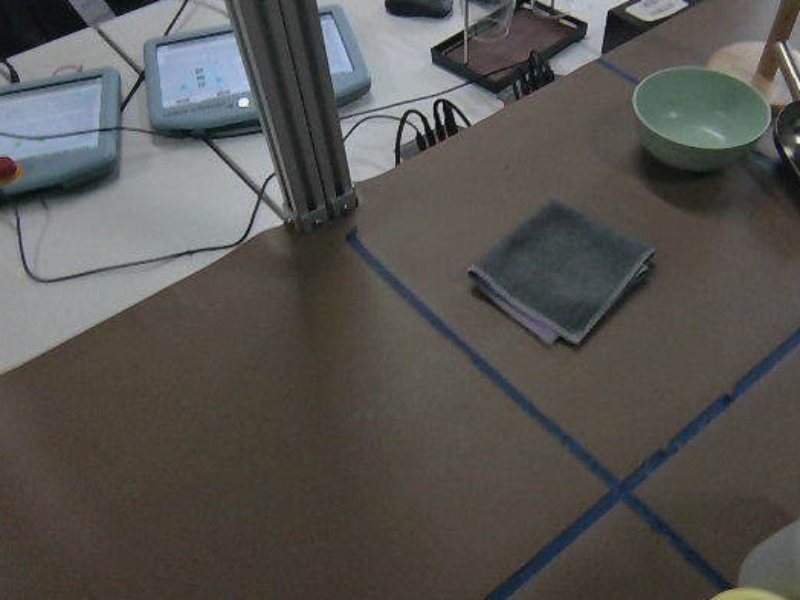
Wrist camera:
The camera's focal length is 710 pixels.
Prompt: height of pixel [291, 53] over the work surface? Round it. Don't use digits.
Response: Eighteen centimetres

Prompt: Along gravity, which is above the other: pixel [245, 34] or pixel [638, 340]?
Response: Pixel [245, 34]

